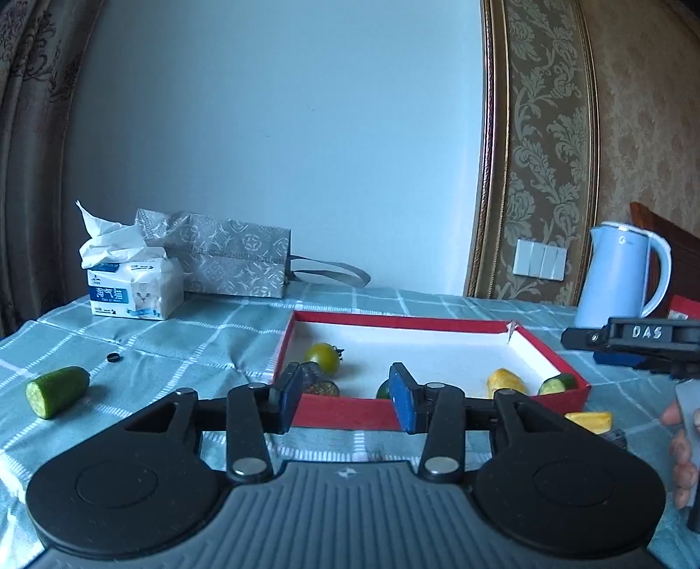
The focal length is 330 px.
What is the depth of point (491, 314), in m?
0.593
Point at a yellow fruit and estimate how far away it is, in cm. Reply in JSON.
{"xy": [502, 378], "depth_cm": 29.5}
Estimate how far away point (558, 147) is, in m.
0.690
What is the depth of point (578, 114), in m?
0.663
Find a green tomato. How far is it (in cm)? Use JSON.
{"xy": [329, 358], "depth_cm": 31.2}
